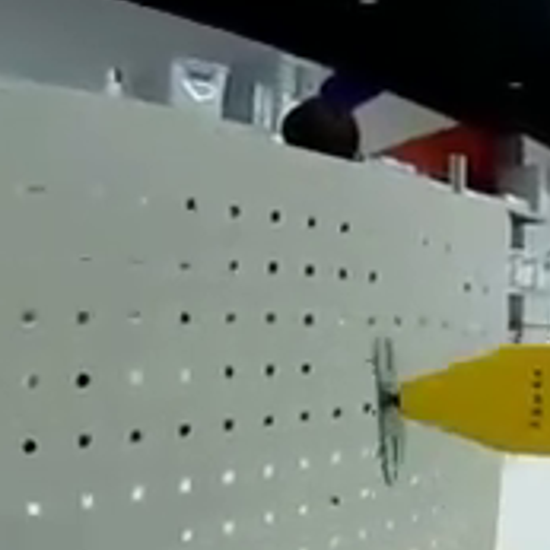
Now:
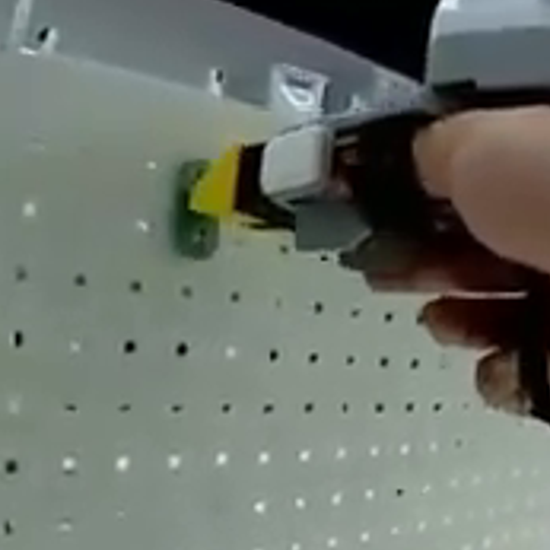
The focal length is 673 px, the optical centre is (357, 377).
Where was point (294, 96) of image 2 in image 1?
[195, 90]
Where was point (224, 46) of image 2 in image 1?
[122, 46]
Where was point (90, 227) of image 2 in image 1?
out of view
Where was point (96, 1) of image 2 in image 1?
out of view
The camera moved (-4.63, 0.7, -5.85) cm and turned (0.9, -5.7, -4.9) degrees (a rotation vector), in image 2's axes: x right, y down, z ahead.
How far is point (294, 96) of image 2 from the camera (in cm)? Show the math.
Same point in image 1: (195, 90)
Lens distortion: too large to triangulate
Depth by eye ≈ 262.7 cm
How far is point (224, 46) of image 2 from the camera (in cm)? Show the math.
Same point in image 1: (122, 46)
Lens distortion: too large to triangulate
Depth by eye ≈ 290.2 cm
